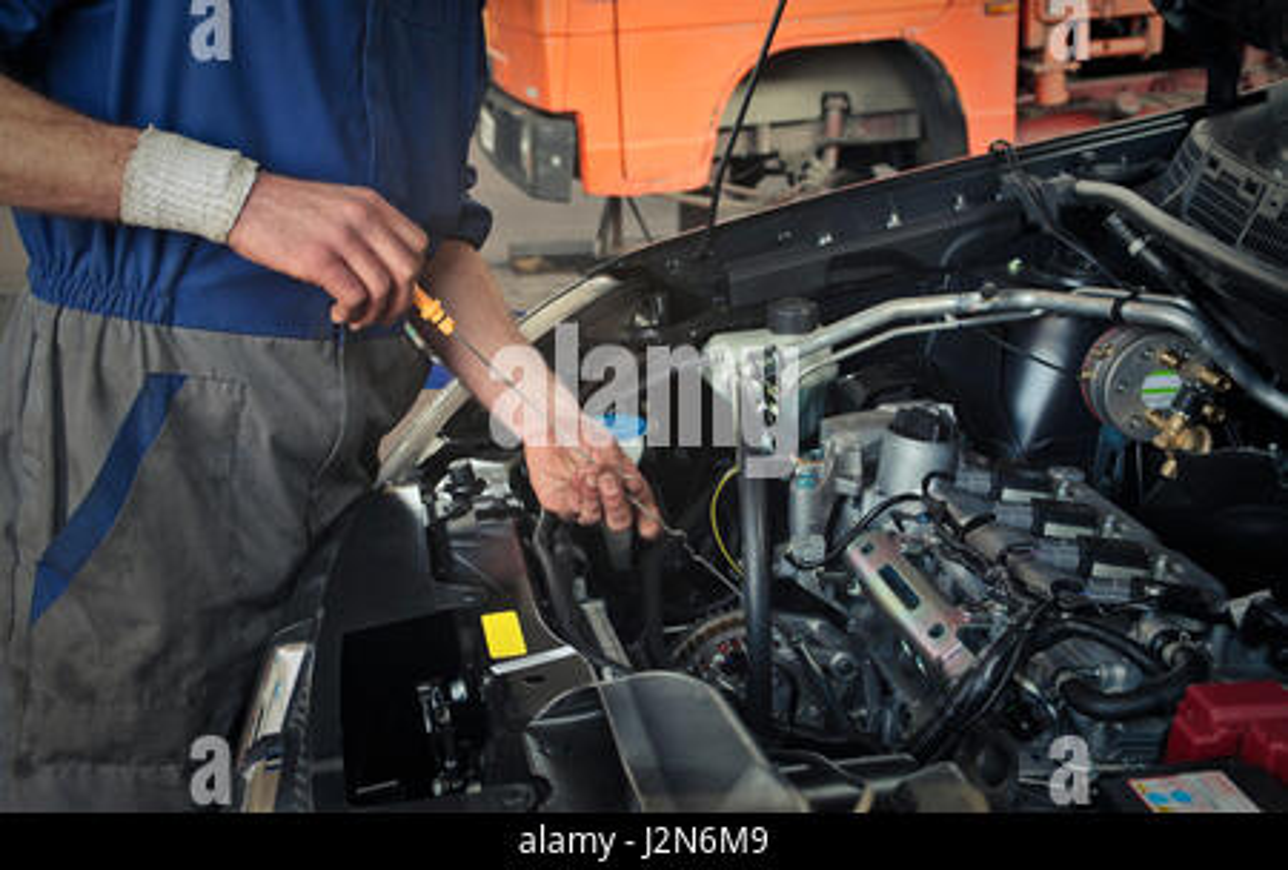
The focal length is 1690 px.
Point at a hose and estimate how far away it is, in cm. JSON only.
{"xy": [757, 596], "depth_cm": 146.1}
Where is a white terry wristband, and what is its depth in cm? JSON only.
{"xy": [184, 187], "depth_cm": 131.6}
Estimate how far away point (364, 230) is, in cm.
133.7
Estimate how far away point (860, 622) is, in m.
1.724
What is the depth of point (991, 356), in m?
1.935
